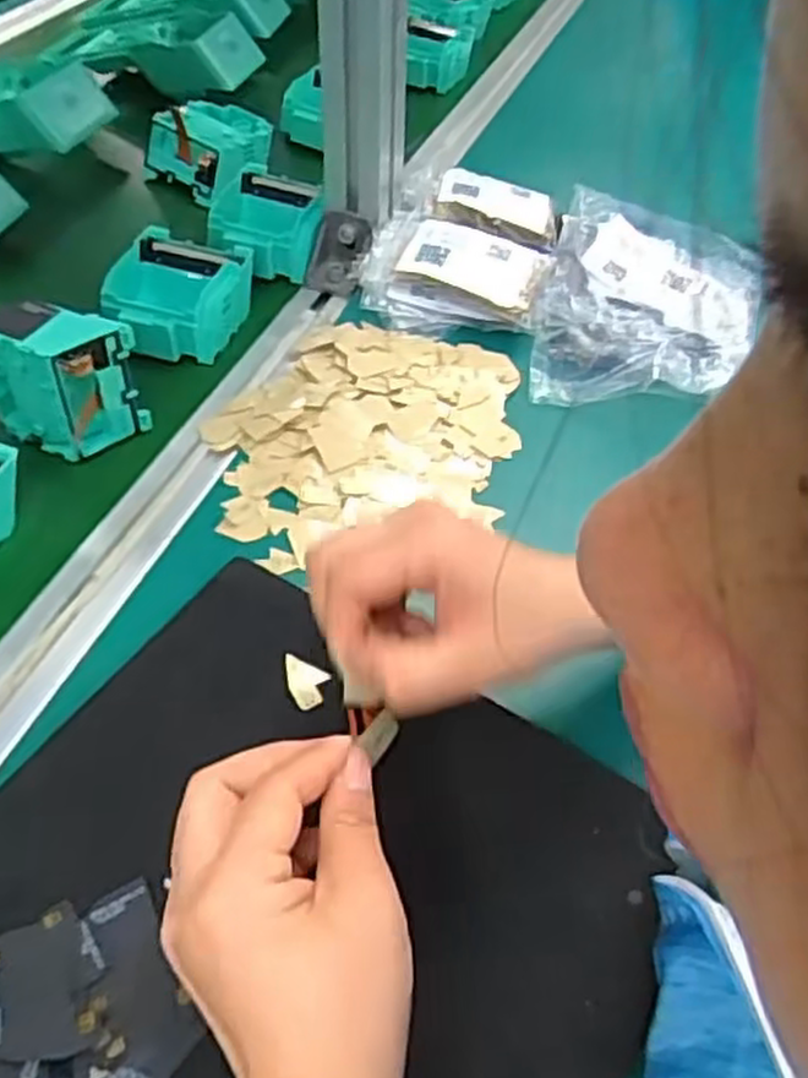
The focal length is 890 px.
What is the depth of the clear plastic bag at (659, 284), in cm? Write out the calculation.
Endpoints: (535, 300), (762, 299)
Actual size ≈ 15.4 cm
Size in the image = sqrt((762 - 535)^2 + (300 - 299)^2) = 227 px
Depth = focal length * actual size / size in the image = 890 * 15.4 / 227 = 60.4 cm
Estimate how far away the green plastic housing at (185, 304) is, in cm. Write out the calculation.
Endpoints: (106, 275), (244, 324)
Actual size ≈ 9.2 cm
Size in the image = sqrt((244 - 106)^2 + (324 - 275)^2) = 146 px
Depth = focal length * actual size / size in the image = 890 * 9.2 / 146 = 56.1 cm
